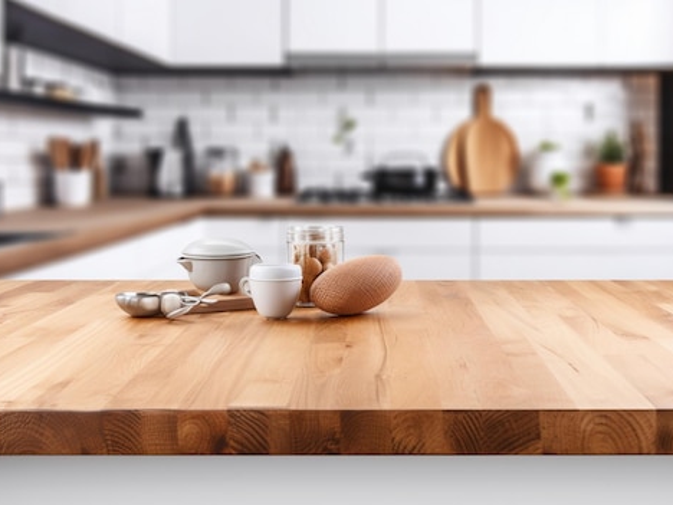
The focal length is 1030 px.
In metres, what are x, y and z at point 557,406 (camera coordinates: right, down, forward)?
(0.20, 0.14, 0.93)

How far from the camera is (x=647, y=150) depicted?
16.1 feet

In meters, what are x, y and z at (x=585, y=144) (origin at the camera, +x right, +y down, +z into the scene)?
(1.21, -0.52, 4.94)

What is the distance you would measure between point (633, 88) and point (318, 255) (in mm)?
3744

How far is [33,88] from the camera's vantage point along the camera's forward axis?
380 centimetres

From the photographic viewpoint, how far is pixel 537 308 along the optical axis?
59.7 inches

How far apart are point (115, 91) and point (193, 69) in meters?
0.55

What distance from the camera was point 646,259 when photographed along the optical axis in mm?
4048

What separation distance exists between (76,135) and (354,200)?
129 centimetres

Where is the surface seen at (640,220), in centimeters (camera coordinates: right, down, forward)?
(120, -12, 403)

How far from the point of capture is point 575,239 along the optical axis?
4.05 m

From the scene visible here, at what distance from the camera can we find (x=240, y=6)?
177 inches

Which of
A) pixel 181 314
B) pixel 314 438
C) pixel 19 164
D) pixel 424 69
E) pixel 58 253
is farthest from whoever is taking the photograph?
pixel 424 69

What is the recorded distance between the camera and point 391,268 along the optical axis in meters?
1.46

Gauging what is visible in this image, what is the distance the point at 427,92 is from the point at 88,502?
13.3 ft

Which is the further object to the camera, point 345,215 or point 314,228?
point 345,215

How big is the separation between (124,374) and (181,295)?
0.43 meters

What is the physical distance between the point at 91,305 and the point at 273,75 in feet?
11.3

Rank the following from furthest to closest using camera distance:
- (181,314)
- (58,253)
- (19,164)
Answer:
(19,164) > (58,253) > (181,314)

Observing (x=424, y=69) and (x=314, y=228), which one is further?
(x=424, y=69)

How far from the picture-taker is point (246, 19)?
4496 millimetres

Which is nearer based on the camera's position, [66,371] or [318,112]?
[66,371]

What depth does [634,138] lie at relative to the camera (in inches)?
192
